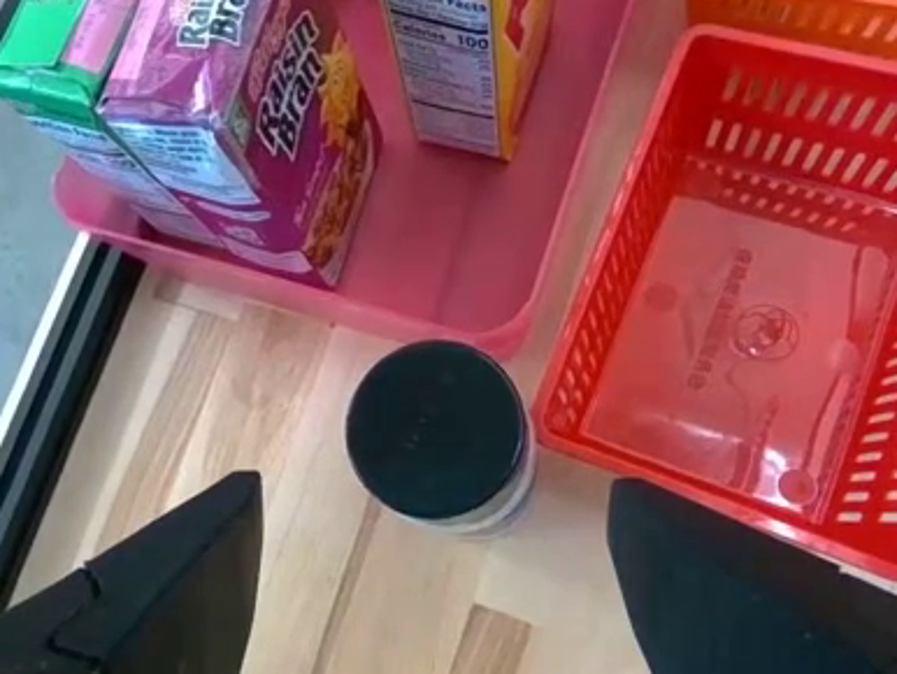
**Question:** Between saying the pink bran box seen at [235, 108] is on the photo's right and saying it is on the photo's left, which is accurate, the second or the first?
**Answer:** the second

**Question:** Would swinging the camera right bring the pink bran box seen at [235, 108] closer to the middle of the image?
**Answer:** no

